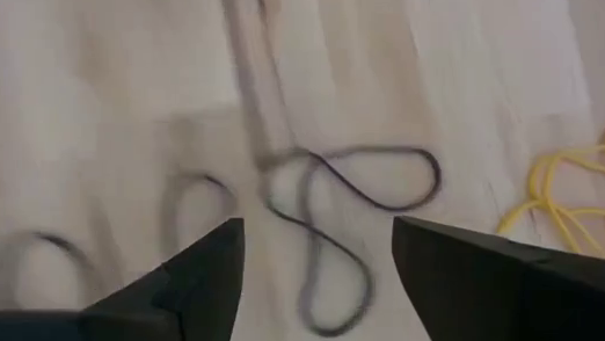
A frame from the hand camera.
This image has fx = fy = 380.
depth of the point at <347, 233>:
0.176 metres.
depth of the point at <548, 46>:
0.199 metres.
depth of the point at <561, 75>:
0.200 metres.
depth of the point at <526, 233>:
0.192 metres.
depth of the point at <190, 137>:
0.165 metres.
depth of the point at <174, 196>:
0.163 metres.
